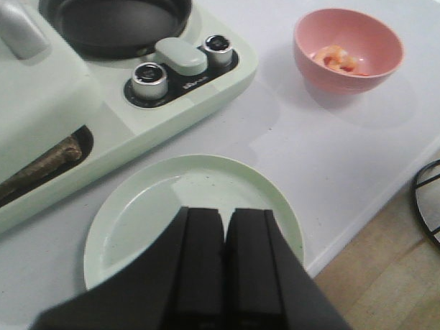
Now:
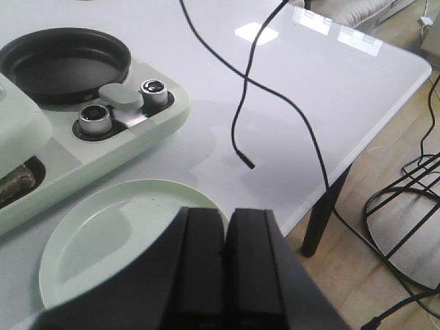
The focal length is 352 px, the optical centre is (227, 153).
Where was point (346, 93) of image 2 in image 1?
[438, 61]
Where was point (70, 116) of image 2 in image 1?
[121, 74]
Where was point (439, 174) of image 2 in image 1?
out of view
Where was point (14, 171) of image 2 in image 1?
[60, 143]
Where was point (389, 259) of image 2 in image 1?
[435, 235]
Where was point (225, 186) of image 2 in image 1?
[289, 168]
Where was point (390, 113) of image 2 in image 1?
out of view
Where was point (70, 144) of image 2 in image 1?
[122, 109]
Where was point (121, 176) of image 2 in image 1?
[174, 146]
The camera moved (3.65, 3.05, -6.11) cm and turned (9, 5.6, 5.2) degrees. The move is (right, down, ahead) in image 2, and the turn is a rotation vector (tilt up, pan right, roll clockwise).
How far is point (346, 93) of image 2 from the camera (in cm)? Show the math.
In image 1: (438, 61)
Lens distortion: small
Corrected for the turn = (438, 61) rotated by (-9, -5.6, -5.2) degrees = (382, 106)
Disparity in x = 382 - 346 = 36 px
Pixels from centre = 382 - 227 = 155 px
Depth = (focal length * move right - pixels from centre * move ahead) / disparity = (352 * 3.65 - 155 * (-6.11)) / 36 = (1284.8 - (-947.05)) / 36 = 2231.85 / 36 = 62.0 cm
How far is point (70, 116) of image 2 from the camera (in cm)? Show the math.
In image 1: (121, 74)
Lens distortion: small
Corrected for the turn = (121, 74) rotated by (-9, -5.6, -5.2) degrees = (80, 140)
Disparity in y = 140 - 116 = 24 px
Pixels from centre = 140 - 153 = -13 px
Depth = (focal length * move down - pixels from centre * move ahead) / disparity = (352 * 3.05 - (-13) * (-6.11)) / 24 = (1073.6 - 79.43) / 24 = 994.17 / 24 = 41.4 cm
